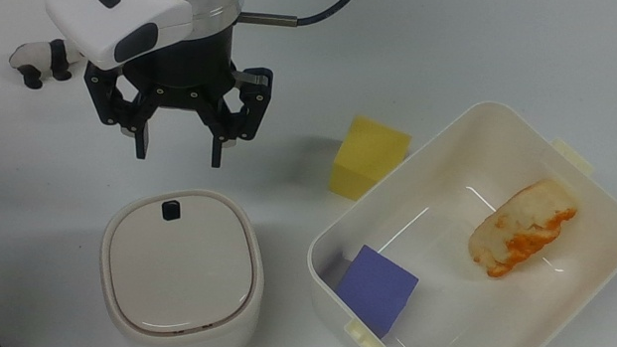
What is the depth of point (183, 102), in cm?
67.8
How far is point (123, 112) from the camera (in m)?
0.701
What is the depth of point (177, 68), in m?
0.609
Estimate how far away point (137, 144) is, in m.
0.726
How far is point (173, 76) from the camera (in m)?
0.615
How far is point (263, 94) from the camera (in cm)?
66.2
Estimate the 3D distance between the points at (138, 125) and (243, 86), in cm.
9.6
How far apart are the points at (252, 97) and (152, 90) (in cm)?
7.5
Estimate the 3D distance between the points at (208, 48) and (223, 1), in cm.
4.6
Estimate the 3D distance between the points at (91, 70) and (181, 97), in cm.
6.9
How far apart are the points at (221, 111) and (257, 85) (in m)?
0.045
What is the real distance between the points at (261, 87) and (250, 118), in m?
0.033
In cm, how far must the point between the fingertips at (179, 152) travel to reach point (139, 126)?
5.5
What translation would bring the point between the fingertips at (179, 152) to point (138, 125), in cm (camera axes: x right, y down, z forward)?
-2.7, -2.0, -4.5
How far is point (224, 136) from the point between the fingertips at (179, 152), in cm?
5.9
